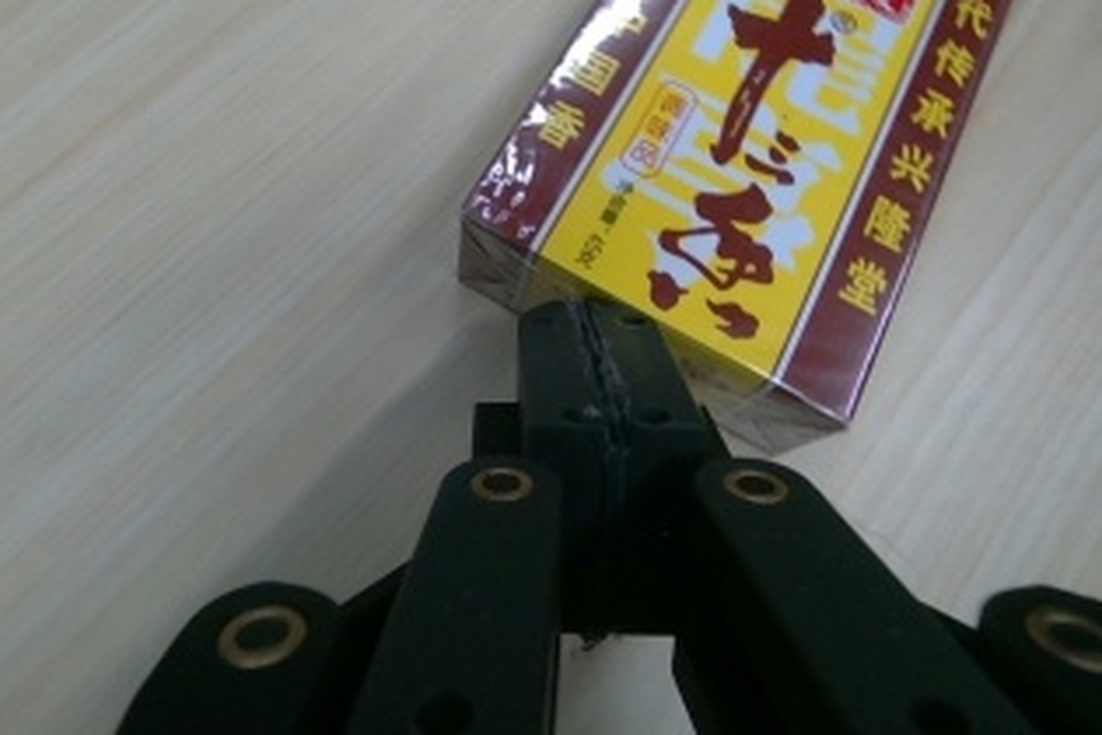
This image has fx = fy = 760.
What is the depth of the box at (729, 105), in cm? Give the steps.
Physical size ~ 5.9 cm
Endpoints: (570, 45), (940, 186)
Size in the image = sqrt((940 - 570)**2 + (186 - 45)**2) = 396 px
Distance = focal length * physical size / size in the image = 760 * 5.9 / 396 = 11.3 cm
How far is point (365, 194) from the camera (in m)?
0.130
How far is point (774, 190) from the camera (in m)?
0.110
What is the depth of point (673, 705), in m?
0.107
